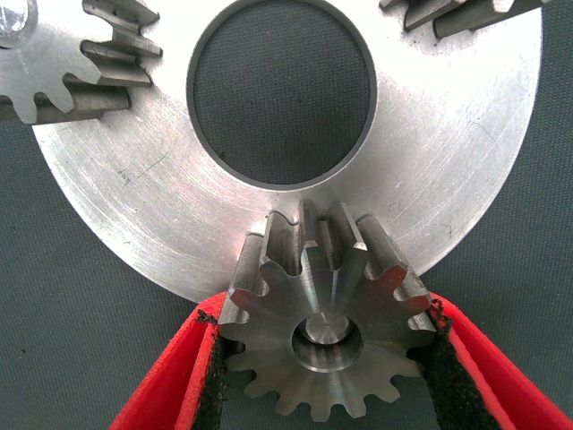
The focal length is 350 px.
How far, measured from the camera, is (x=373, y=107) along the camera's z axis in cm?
9.0

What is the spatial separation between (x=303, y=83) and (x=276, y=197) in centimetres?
3.2

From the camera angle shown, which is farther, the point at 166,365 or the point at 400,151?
the point at 400,151

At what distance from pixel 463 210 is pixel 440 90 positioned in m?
0.04

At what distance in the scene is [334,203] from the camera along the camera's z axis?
97 mm

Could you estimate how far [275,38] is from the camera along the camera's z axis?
0.09m

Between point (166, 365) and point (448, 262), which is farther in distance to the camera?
point (448, 262)

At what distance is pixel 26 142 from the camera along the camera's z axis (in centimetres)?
9.6

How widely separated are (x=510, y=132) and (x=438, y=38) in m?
0.03

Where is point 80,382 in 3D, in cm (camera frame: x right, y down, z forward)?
(-7.7, 6.3, 12.4)

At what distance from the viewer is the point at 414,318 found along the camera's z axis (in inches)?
3.09

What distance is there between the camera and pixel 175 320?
0.374ft

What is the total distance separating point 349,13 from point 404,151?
37mm

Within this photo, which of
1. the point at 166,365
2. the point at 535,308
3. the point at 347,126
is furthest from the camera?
the point at 535,308

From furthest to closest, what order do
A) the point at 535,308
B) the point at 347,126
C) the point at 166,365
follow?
the point at 535,308 > the point at 347,126 > the point at 166,365

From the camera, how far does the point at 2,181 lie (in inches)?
3.93

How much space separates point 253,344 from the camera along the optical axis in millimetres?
77

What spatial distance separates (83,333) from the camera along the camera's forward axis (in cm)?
11.7

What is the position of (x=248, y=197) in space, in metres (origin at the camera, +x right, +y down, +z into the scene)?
(-0.012, -0.004, 0.099)

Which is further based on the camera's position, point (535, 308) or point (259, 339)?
point (535, 308)

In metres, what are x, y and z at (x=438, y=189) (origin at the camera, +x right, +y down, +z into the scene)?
(0.041, -0.006, 0.097)
